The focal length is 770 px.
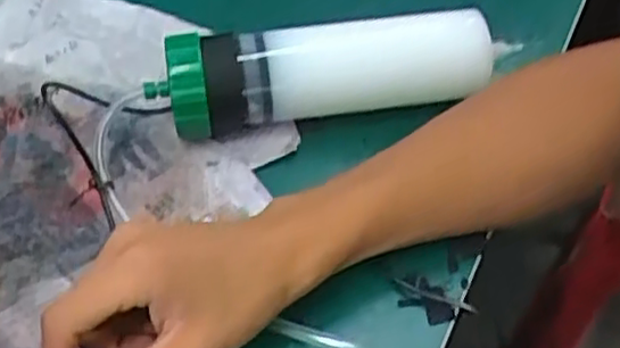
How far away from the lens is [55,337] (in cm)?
31.0

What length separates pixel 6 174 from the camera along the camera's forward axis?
0.438 m

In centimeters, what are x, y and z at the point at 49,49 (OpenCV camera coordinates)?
(-17.7, -8.5, 51.8)

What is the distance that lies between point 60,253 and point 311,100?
16.8cm

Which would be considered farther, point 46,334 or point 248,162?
point 248,162

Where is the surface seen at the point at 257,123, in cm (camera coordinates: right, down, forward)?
(-3.1, -3.0, 45.6)

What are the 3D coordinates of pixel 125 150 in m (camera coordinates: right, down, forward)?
(-0.112, -0.014, 0.463)

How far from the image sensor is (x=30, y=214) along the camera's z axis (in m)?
0.423

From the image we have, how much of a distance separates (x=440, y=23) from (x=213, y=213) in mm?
179

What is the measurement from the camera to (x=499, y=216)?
1.347 feet

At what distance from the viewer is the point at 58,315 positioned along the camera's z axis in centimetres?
31.0

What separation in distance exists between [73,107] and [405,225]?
0.221 meters

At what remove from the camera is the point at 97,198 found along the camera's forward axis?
1.393 ft

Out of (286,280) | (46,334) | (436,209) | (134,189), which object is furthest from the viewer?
(134,189)

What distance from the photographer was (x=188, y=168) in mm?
450

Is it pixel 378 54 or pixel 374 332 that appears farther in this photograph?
pixel 378 54

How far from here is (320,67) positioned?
1.507 ft

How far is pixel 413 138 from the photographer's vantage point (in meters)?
0.412

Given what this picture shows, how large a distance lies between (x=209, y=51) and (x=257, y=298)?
6.41 inches

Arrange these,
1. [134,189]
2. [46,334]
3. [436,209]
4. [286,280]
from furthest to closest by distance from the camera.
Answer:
[134,189] > [436,209] > [286,280] > [46,334]

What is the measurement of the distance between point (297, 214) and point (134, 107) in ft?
0.503

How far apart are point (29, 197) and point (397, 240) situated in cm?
20.8
